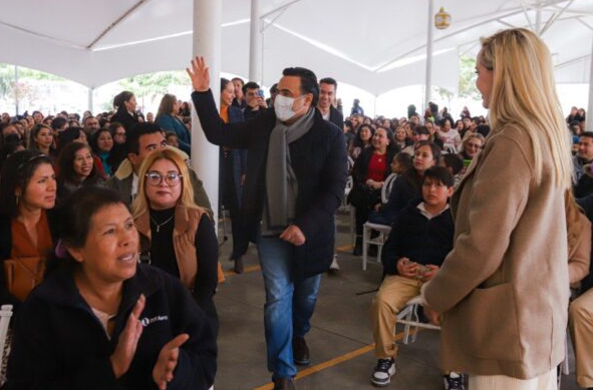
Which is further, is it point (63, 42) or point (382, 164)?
point (63, 42)

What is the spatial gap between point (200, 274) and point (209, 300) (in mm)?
126

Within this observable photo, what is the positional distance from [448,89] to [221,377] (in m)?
30.2

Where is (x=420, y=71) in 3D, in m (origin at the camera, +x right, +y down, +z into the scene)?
(6.08, -6.06, 30.15)

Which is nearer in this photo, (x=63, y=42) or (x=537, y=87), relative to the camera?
(x=537, y=87)

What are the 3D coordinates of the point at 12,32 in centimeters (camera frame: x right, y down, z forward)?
(-962, -551, 1991)

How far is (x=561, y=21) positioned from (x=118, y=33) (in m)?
17.7

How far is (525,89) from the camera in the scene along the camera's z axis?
1940mm

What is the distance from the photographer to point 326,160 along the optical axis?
3.42 meters

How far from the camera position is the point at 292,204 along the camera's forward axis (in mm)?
3400

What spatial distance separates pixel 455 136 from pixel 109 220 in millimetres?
11185

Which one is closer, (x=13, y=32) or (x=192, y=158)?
(x=192, y=158)

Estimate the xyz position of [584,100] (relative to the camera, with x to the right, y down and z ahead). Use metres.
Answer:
(15.67, -5.17, 34.19)

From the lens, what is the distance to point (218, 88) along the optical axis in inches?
185

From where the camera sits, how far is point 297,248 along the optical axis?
11.0 feet

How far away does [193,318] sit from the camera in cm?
202

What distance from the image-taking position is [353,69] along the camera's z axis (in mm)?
27817

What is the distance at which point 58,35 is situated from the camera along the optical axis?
20.1 meters

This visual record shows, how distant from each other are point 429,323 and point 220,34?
8.45 ft

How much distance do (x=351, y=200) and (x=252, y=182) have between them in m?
3.77

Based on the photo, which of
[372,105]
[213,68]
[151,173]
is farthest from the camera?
[372,105]

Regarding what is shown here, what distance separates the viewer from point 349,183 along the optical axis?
842 centimetres

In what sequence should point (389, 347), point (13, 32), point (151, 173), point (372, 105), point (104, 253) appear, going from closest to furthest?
1. point (104, 253)
2. point (151, 173)
3. point (389, 347)
4. point (13, 32)
5. point (372, 105)
